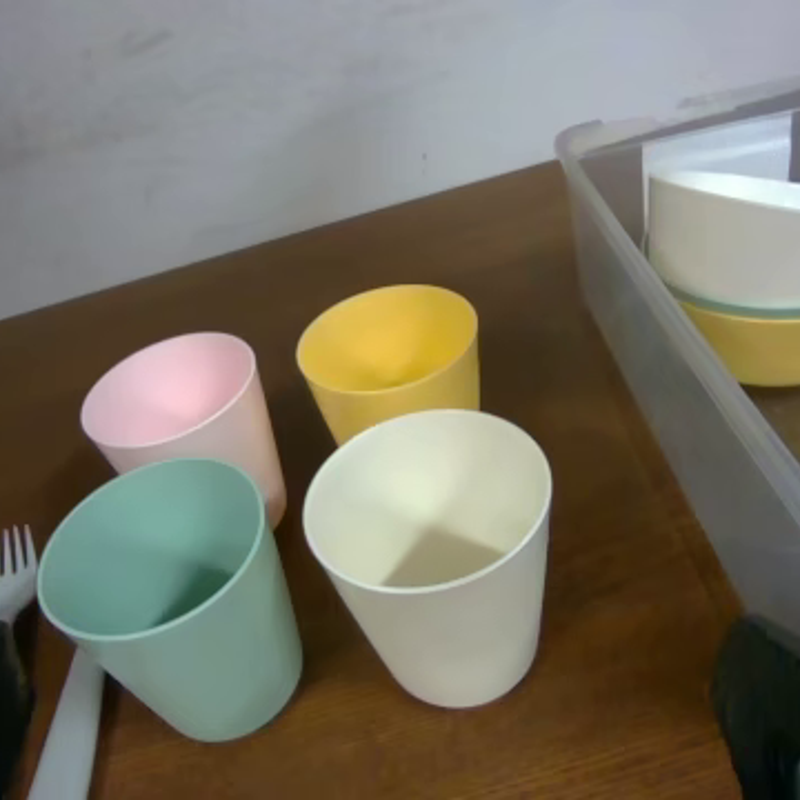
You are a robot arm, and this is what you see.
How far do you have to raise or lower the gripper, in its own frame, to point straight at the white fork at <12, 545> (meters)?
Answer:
The up/down offset of the white fork at <12, 545> from the tool axis, in the end effector's frame, is 0.160 meters down.
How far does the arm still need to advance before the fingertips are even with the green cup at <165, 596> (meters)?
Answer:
The green cup at <165, 596> lies ahead of the gripper tips, along the gripper axis, by 0.155 meters.
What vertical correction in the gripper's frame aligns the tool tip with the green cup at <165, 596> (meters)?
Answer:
The gripper's vertical error to the green cup at <165, 596>, expressed in its own frame, is 0.126 meters down.
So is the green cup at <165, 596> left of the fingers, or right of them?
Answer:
The green cup at <165, 596> lies to the gripper's left.
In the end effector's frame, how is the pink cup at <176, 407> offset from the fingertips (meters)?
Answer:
In the gripper's frame, the offset from the fingertips to the pink cup at <176, 407> is 0.096 meters left, 0.080 meters down and 0.234 meters forward.
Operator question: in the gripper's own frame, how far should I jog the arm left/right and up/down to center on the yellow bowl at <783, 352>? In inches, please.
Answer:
To center the yellow bowl at <783, 352> on the tool axis, the gripper moves 7.2 inches right and 2.0 inches down.
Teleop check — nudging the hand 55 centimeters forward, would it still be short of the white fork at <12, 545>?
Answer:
no
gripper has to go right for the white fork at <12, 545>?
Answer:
no
